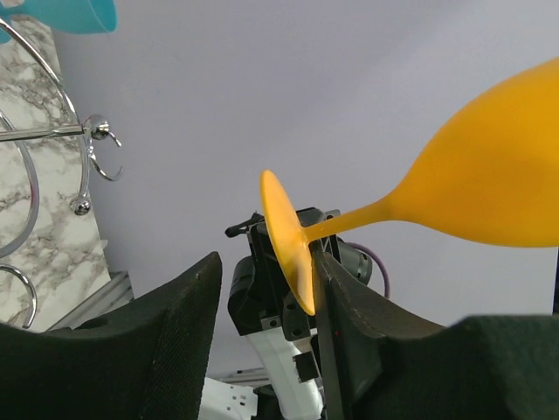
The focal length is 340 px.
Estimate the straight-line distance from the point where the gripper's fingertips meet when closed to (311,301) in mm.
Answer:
32

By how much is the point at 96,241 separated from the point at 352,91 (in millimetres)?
588

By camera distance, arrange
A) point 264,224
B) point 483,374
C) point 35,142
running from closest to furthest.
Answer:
point 483,374
point 264,224
point 35,142

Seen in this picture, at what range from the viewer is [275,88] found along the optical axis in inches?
26.42

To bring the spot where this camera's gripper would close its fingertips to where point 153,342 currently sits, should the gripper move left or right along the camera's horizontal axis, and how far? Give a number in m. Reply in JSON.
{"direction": "left", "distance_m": 0.019}

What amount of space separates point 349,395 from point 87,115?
2.557 ft

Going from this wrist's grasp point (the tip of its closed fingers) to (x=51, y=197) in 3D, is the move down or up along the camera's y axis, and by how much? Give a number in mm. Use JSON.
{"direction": "up", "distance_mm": 47}

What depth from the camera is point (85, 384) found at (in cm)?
5.1

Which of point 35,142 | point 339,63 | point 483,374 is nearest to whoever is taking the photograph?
point 483,374

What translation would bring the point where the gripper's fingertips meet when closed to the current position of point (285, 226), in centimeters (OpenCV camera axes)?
(0.8, -1.3, 0.9)

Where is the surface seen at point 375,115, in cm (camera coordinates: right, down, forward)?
(18.2, -19.4, 67.3)

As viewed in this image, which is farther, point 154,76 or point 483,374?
point 154,76

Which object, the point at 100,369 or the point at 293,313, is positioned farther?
the point at 293,313

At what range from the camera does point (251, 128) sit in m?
0.690

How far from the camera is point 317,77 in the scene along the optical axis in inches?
26.07

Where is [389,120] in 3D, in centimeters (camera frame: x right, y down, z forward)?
(21.2, -18.6, 67.4)

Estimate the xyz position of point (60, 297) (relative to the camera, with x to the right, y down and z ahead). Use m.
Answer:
(-0.369, 0.138, 0.564)

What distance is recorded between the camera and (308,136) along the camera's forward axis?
2.255 ft

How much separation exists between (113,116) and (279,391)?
60.3 cm

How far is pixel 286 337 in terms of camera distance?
0.923 ft

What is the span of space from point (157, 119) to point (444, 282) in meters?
0.699

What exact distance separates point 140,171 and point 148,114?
0.394ft

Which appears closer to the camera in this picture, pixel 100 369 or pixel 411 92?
pixel 100 369

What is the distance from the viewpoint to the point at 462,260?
0.733 meters

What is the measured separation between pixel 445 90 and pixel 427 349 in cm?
72.9

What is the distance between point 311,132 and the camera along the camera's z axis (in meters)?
0.685

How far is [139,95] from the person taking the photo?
68.3 cm
